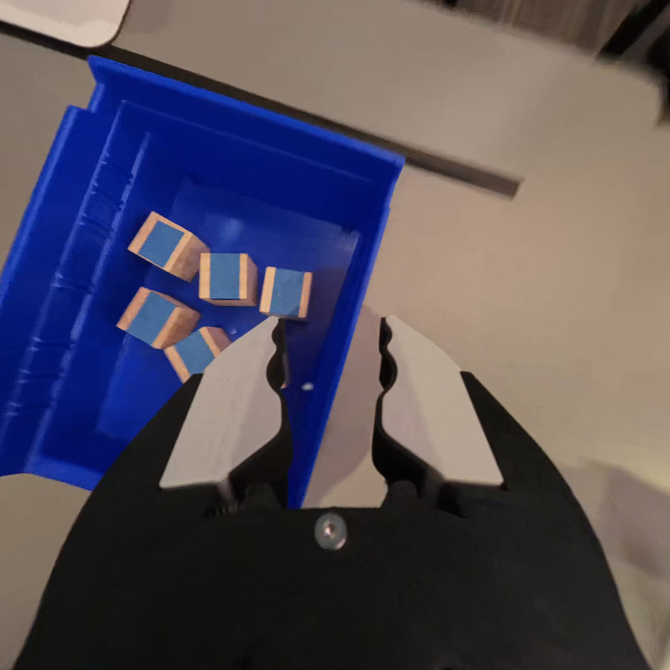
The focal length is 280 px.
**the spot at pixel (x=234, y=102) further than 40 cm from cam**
no

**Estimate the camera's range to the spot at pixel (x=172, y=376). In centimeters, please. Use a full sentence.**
In camera coordinates, the spot at pixel (x=172, y=376) has a depth of 26.8 cm.

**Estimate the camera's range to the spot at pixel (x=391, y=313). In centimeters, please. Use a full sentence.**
The camera is separated from the spot at pixel (x=391, y=313) by 28.0 cm.

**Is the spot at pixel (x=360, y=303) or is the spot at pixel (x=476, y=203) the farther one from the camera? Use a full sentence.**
Looking at the spot at pixel (x=360, y=303) and the spot at pixel (x=476, y=203), the one further back is the spot at pixel (x=476, y=203).

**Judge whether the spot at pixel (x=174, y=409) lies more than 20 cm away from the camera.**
no

